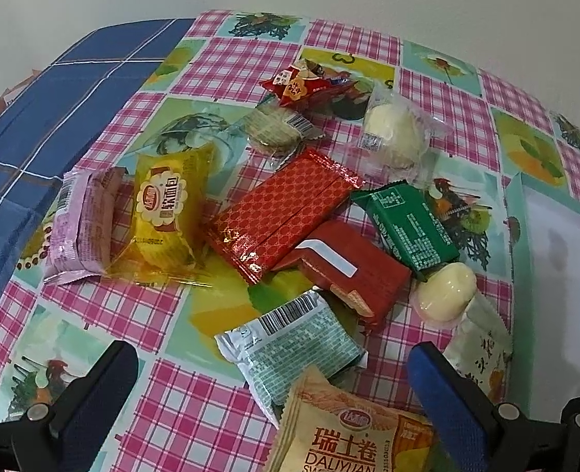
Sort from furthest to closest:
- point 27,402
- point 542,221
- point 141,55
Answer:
point 141,55
point 542,221
point 27,402

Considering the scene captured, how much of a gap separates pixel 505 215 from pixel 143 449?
1.137 feet

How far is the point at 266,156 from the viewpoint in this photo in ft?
0.888

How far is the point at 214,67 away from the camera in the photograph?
33.4cm

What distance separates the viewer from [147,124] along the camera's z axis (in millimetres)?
292

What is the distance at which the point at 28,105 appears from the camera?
0.333 m

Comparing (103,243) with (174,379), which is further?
(103,243)

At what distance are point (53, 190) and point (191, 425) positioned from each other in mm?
253

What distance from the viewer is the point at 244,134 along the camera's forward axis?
0.260m

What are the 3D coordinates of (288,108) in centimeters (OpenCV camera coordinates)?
(0.0, -11.4, 27.0)

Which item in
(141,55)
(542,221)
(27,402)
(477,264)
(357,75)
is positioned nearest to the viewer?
(27,402)

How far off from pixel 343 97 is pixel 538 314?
11.03 inches

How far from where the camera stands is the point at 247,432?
16.0cm

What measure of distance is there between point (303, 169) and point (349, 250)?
0.272ft

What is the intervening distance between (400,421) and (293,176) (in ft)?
0.607

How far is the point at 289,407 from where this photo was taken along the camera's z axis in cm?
13.0

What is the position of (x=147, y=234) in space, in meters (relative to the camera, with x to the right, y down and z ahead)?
(-0.087, -0.001, 0.183)

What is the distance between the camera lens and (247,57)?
1.121 feet

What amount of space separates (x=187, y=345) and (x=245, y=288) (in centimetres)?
5.4

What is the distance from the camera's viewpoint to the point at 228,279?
0.213 m

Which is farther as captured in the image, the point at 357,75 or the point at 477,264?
the point at 357,75

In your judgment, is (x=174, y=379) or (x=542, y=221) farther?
(x=542, y=221)

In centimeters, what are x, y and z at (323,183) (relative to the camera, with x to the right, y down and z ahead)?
(2.6, -4.0, 24.0)
